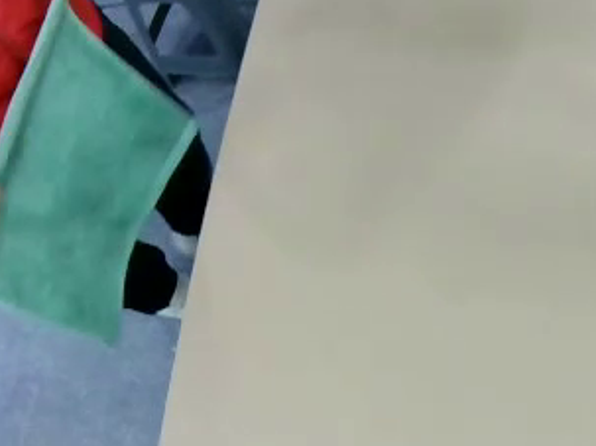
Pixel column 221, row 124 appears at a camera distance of 73in.
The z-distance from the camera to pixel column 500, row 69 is 27in.
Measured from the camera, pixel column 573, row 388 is 22in away.
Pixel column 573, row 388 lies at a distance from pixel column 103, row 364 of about 53in.
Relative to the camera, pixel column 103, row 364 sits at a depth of 66in.
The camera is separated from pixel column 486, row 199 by 25in.
